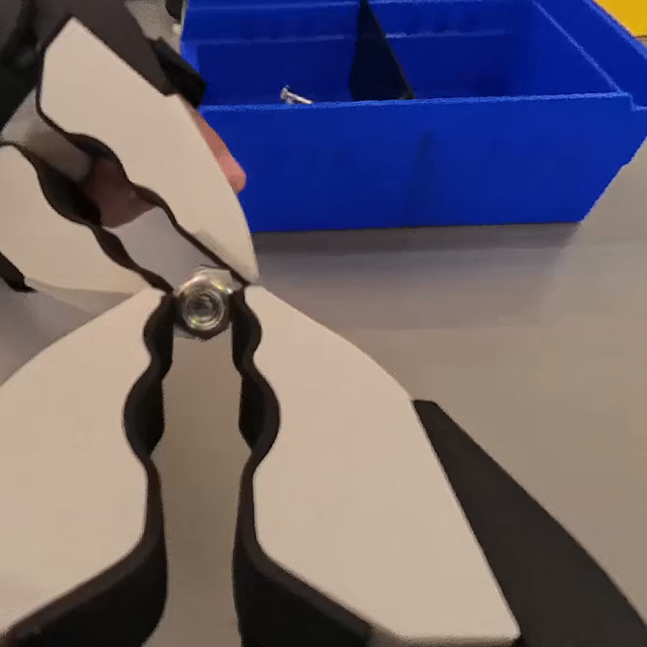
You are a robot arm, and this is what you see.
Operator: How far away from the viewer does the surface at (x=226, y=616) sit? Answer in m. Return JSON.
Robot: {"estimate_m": 0.259}
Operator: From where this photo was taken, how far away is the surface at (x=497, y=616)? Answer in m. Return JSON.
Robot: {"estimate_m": 0.069}
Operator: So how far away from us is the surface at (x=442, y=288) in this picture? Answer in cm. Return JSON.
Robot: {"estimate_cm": 41.9}
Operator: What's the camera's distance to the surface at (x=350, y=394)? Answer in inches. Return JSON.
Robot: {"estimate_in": 3.9}
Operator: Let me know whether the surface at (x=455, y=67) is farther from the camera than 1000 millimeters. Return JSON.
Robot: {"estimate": false}
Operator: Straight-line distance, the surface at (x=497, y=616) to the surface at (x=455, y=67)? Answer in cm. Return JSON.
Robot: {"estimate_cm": 57.6}
